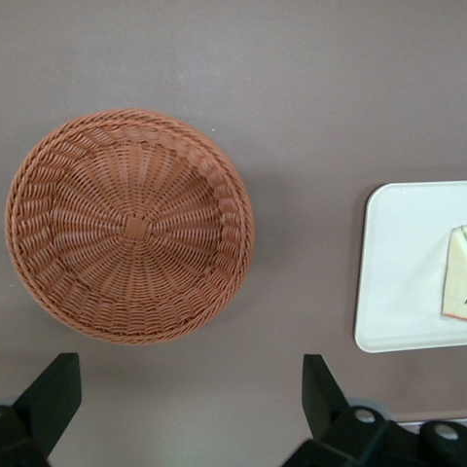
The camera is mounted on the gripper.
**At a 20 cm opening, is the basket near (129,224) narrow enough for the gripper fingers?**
No.

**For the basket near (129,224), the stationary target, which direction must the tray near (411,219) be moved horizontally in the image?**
left

